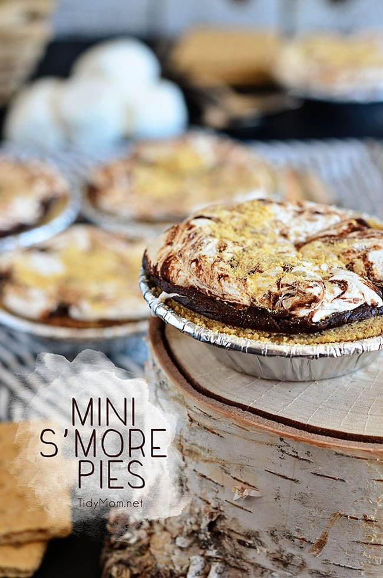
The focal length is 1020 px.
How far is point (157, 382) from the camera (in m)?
0.291
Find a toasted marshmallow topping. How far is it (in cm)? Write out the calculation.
Location: (180, 178)
Edge pixels: (92, 188), (268, 165)
Size in pixels = √((268 - 92)² + (188 - 165)²) = 177 px
Physical size ≈ 7.6 cm
Distance from the camera = focal length × physical size / size in pixels = 1020 × 7.6 / 177 = 43.8 cm
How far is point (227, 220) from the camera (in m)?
0.290
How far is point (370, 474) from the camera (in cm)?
27.2
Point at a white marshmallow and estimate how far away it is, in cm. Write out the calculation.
Location: (121, 64)
Edge pixels: (77, 59), (159, 68)
Size in pixels = √((159 - 77)² + (68 - 59)²) = 82 px
Physical size ≈ 4.2 cm
Distance from the camera = focal length × physical size / size in pixels = 1020 × 4.2 / 82 = 52.2 cm
